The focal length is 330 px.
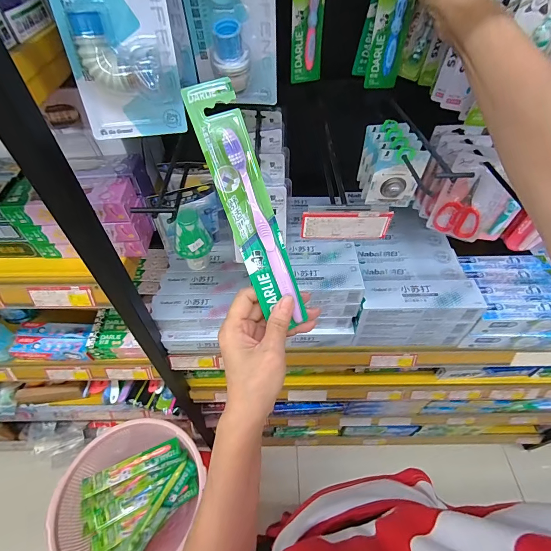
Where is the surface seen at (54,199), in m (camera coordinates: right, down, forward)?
(-0.231, -0.080, 0.344)

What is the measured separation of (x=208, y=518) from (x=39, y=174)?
356mm

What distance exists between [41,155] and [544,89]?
0.434 meters

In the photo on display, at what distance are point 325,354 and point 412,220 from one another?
34.4 cm

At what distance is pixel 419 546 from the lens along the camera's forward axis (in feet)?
0.798

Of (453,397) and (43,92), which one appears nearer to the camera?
(43,92)

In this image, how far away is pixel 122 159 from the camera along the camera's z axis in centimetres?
48.8

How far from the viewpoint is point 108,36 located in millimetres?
311

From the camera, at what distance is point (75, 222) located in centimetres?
37.4

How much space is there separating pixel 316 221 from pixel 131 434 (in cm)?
102.6

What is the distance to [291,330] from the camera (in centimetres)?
33.6

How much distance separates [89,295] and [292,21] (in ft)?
1.534

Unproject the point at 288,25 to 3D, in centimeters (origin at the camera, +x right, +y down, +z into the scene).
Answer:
(1.7, -32.7, 43.0)

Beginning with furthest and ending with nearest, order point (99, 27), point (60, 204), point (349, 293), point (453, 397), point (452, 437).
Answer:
point (452, 437), point (453, 397), point (349, 293), point (60, 204), point (99, 27)

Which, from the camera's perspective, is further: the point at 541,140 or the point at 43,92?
the point at 43,92

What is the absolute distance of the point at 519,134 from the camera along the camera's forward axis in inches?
10.56

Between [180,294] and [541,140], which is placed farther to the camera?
[180,294]

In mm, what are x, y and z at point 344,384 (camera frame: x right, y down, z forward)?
(173, 273, 825)

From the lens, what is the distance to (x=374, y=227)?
34.4cm

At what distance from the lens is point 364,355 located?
0.669 metres

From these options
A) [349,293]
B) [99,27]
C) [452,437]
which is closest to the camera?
[99,27]

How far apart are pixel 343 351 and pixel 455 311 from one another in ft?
0.719

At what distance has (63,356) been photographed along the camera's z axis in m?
0.679
